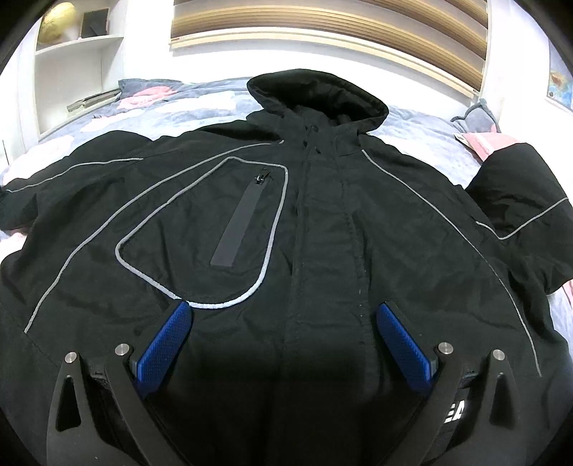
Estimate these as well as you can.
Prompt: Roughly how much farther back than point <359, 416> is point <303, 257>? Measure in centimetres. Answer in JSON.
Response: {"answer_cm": 7}

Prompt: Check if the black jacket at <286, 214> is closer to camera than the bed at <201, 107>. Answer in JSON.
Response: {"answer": true}

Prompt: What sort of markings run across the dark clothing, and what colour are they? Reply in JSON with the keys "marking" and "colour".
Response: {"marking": "thin curved lines of piping", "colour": "light grey"}

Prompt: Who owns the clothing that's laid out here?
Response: Can't tell from the photo.

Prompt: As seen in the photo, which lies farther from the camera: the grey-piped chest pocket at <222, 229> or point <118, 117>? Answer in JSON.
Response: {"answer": "point <118, 117>"}

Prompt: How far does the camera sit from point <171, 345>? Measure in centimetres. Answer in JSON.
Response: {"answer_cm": 8}

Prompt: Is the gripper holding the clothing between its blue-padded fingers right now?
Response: No, the fingers are wide apart and aren't pinching the fabric.

